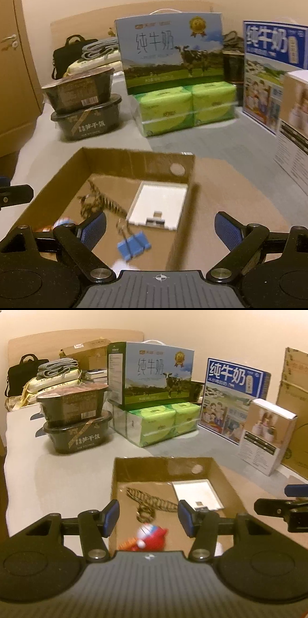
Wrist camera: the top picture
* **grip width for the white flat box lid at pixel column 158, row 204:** 8 cm.
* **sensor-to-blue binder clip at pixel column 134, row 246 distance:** 25 cm.
